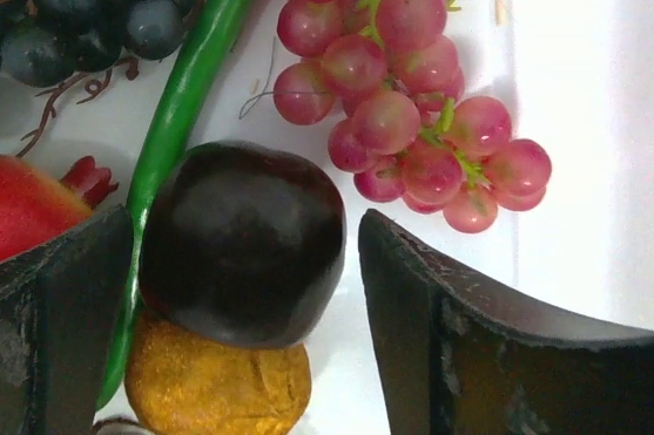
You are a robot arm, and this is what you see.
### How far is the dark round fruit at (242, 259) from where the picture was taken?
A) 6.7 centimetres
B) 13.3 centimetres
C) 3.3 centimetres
B

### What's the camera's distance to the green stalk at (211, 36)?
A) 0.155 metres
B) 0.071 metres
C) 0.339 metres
A

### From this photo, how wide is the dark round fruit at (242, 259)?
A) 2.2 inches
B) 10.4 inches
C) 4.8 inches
A

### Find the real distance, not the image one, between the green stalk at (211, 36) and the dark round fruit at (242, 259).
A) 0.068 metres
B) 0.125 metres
A

